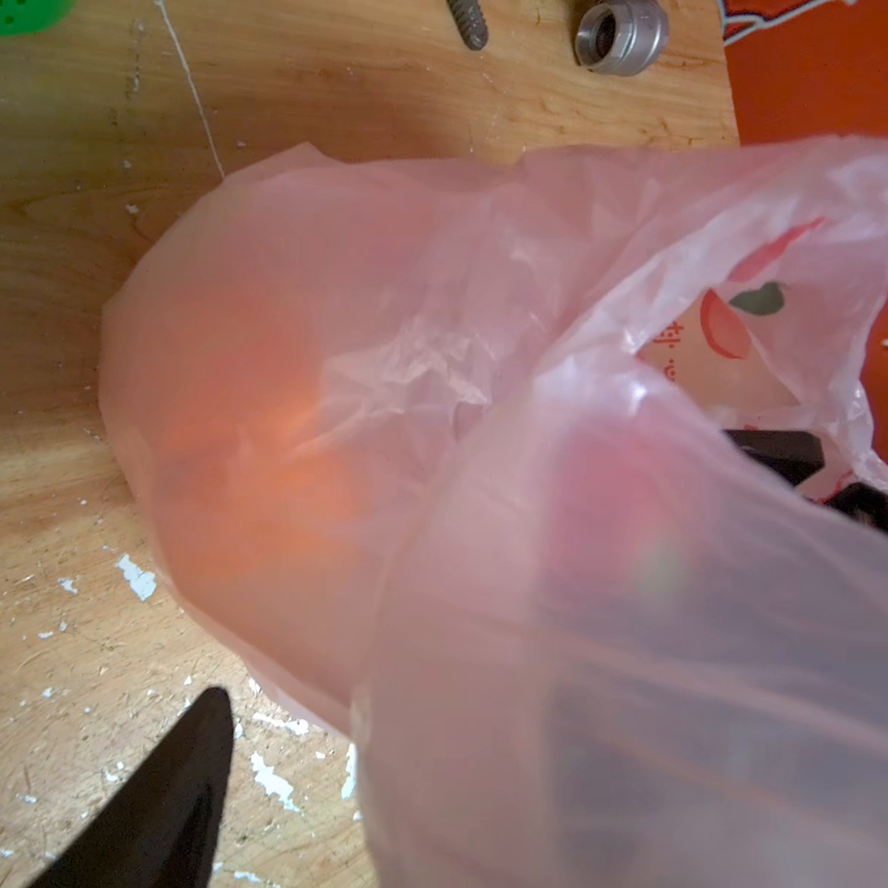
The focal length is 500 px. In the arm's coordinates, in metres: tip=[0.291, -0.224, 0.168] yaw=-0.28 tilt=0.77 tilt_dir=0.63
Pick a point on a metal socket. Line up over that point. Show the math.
Metal socket: at (622, 35)
Spot straight below the gripper: (205, 586)
Error right in the image ≈ 0.262 m
Error up in the image ≈ 0.340 m
Image right, in the arm's axes = (cos(yaw), sin(yaw)) = (cos(-0.28), sin(-0.28)) = (0.961, -0.276)
Image up, in the arm's axes = (-sin(yaw), cos(yaw)) = (0.276, 0.961)
Move = error right * image right + error up * image up = 0.262 * (0.961, -0.276) + 0.340 * (0.276, 0.961) = (0.346, 0.254) m
Target = tip + move = (0.291, -0.224) + (0.346, 0.254) = (0.637, 0.030) m
Distance to move = sqrt(0.346^2 + 0.254^2) = 0.429 m
Lined up to begin with (within 0.02 m)? 0.429 >= 0.02, so no
